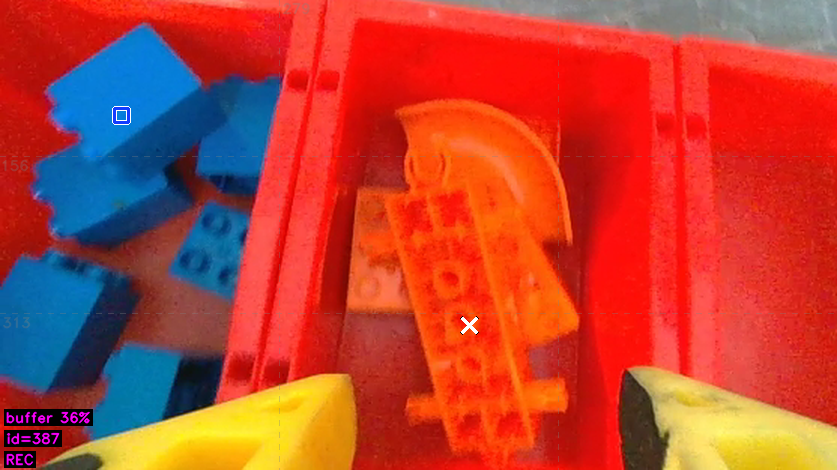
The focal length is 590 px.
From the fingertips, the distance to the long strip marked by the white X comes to 11.6cm.
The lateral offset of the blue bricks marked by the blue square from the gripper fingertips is 11.8cm to the left.
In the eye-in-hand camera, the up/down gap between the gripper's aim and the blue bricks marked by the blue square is 0.9cm up.
